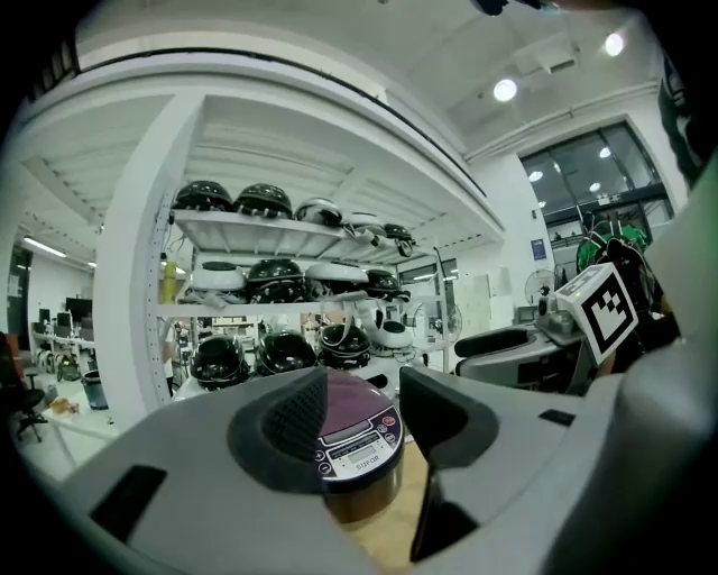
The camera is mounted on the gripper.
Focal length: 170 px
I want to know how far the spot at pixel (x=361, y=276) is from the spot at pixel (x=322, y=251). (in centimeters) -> Just about 52.9 centimeters.
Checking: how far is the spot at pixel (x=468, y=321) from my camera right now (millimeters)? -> It's roughly 3710 millimeters from the lens.
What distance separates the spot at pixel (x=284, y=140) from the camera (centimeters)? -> Approximately 120.2 centimeters.
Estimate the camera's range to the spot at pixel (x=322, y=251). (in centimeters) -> Roughly 131.4 centimeters.
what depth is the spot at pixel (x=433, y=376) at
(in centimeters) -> It's 9.5 centimeters away.
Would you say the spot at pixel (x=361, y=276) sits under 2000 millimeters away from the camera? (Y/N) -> Y
